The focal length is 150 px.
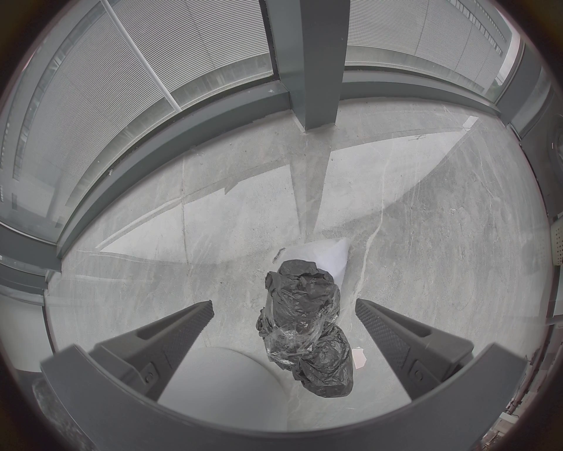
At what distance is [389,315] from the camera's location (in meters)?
0.06

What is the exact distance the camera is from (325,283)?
0.13m

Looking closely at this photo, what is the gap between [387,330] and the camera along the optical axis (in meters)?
0.06

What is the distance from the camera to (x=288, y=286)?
4.70 inches

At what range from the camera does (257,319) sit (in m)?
0.19

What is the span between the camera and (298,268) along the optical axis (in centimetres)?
12.5

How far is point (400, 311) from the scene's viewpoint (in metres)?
0.16

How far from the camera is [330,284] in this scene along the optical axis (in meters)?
0.13

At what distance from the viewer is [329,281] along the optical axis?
0.431 ft
